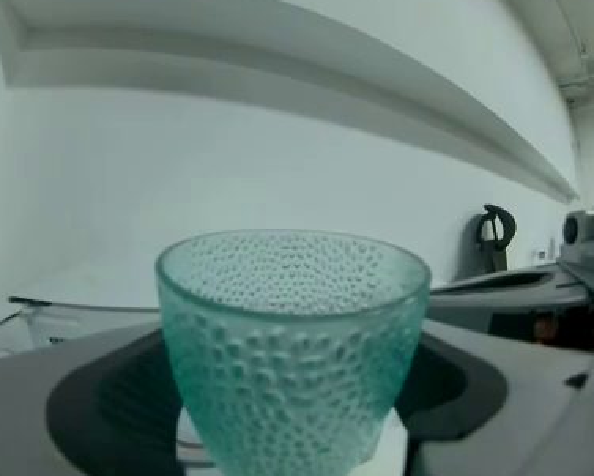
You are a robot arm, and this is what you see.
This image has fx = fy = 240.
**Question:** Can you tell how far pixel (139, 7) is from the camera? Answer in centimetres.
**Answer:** 26.3

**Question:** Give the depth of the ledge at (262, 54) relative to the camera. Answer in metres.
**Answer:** 0.438

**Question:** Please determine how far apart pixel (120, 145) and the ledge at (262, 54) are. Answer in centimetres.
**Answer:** 36.3

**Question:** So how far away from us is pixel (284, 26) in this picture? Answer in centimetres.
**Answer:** 35.8

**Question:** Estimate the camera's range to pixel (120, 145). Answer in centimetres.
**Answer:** 35.2

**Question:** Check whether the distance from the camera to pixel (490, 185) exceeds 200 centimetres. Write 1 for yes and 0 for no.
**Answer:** 0

